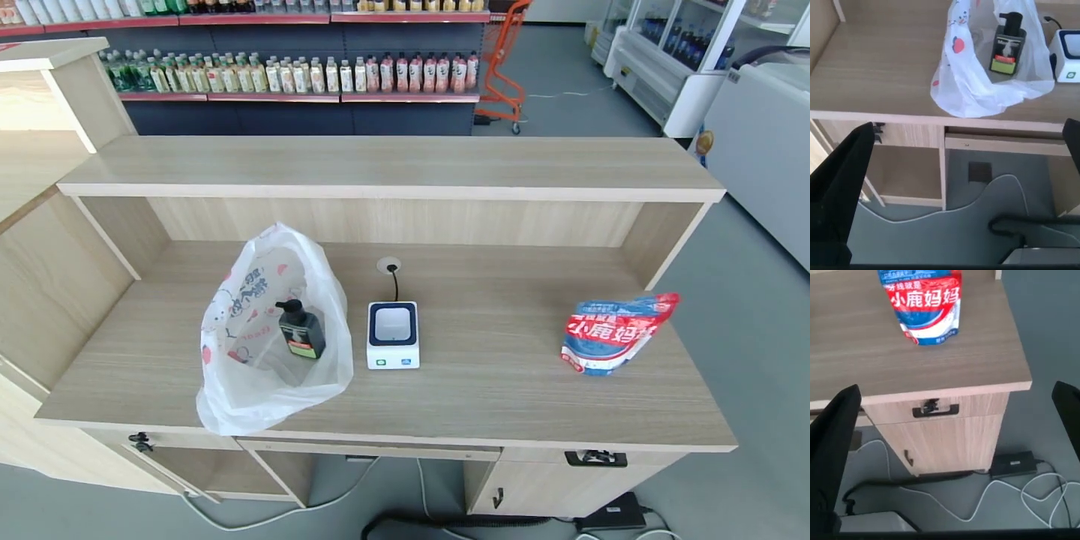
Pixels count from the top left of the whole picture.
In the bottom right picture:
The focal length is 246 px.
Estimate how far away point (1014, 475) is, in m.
1.071
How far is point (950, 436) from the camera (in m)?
0.707
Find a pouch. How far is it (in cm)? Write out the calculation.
Pixel: (922, 304)
Edge pixels: (892, 307), (960, 307)
Size in pixels = 960 - 892 = 68 px
Physical size ≈ 13.5 cm
Depth = focal length * physical size / size in pixels = 246 * 13.5 / 68 = 48.8 cm
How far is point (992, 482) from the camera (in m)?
1.067
